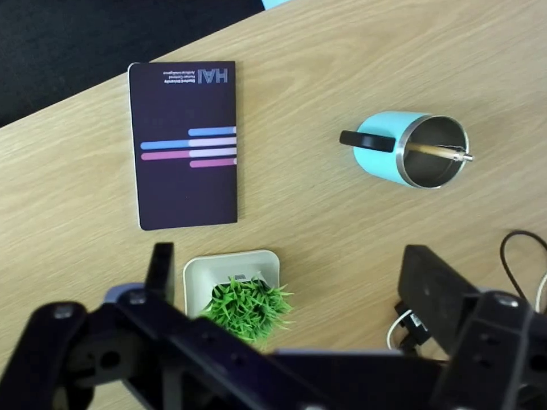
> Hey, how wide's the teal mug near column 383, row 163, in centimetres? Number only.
9.2
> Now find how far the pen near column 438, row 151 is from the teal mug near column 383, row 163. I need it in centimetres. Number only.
6.3
